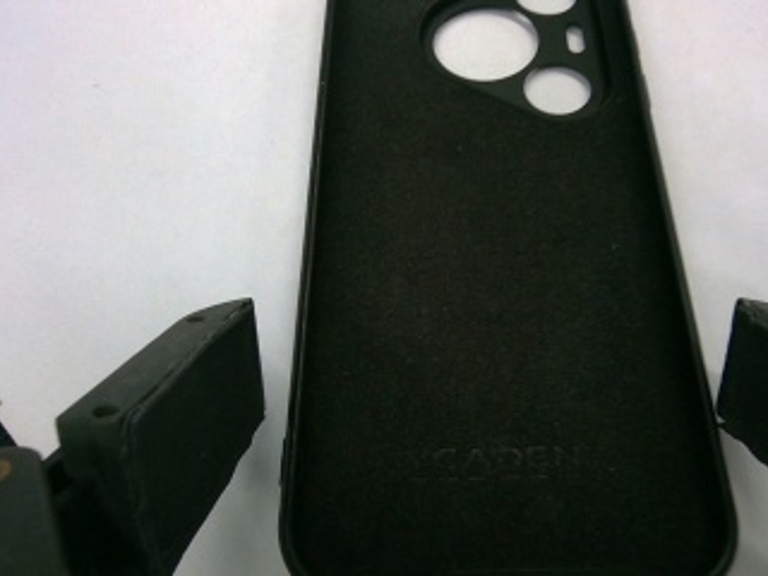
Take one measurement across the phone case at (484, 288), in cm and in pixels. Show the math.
Actual size ≈ 8.4 cm
Edges: (303, 288), (687, 288)
Size in pixels = 687 − 303 = 384 px
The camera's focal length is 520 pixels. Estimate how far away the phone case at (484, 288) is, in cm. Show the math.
Distance = focal length × actual size ÷ size in pixels = 520 × 8.4 ÷ 384 = 11.4 cm
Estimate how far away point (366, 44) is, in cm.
14.5
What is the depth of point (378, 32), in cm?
14.7
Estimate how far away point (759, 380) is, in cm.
7.9
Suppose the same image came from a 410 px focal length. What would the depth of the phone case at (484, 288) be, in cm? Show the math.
Distance = focal length × actual size ÷ size in pixels = 410 × 8.4 ÷ 384 = 9.0 cm
